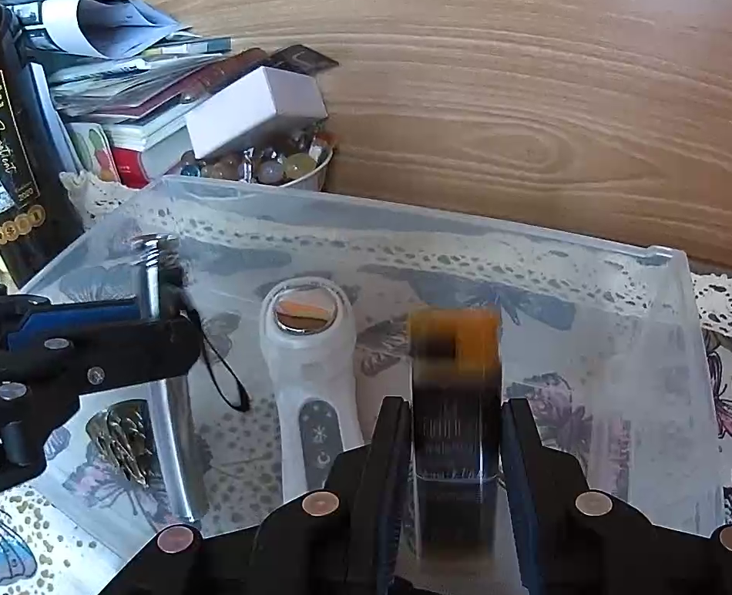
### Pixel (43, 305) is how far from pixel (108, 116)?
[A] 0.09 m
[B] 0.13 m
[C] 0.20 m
C

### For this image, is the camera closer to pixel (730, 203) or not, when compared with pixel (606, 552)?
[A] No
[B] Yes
A

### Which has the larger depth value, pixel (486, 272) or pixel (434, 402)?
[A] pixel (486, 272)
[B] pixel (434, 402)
A

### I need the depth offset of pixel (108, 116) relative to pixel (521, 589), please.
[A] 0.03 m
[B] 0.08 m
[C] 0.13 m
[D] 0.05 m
C

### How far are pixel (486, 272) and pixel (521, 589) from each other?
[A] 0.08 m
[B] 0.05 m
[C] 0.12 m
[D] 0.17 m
D

